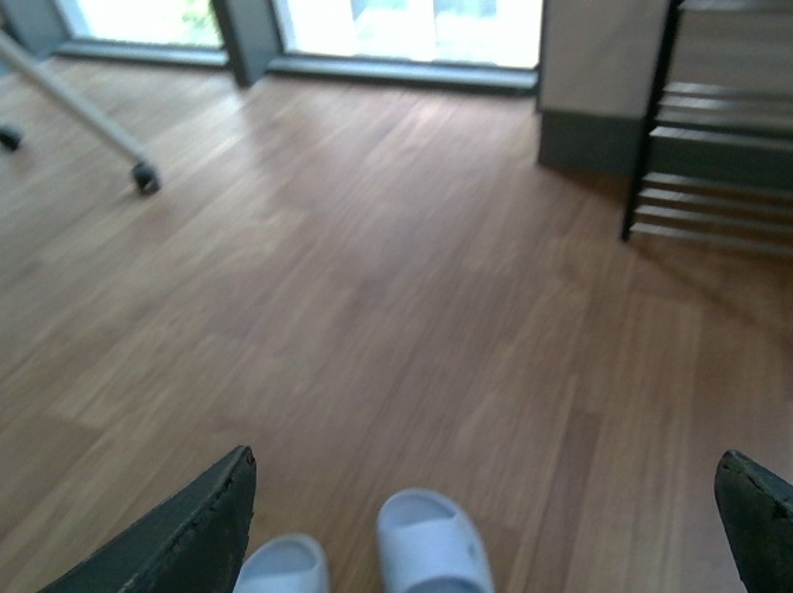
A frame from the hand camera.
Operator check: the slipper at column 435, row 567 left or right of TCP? Easy: left.
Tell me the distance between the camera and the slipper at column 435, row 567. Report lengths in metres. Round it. About 0.50 m from the camera.
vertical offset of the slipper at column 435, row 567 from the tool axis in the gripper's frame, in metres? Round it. Approximately 0.36 m down.
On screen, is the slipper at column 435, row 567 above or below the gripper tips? The slipper at column 435, row 567 appears below the gripper tips in the camera image.
